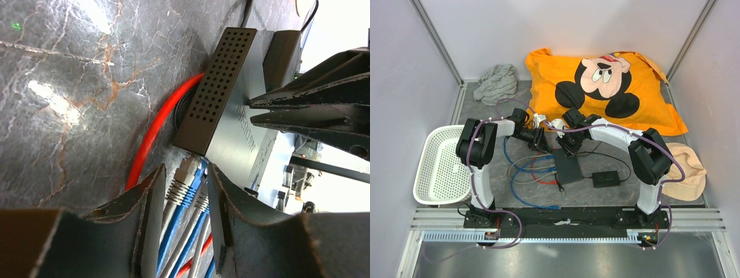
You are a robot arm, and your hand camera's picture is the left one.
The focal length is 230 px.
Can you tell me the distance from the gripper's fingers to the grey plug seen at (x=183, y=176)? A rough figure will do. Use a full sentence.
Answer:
The straight-line distance between the gripper tips and the grey plug seen at (x=183, y=176) is 9 millimeters.
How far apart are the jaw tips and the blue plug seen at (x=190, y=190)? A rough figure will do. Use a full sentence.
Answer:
The gap from the gripper tips to the blue plug seen at (x=190, y=190) is around 20 millimeters.
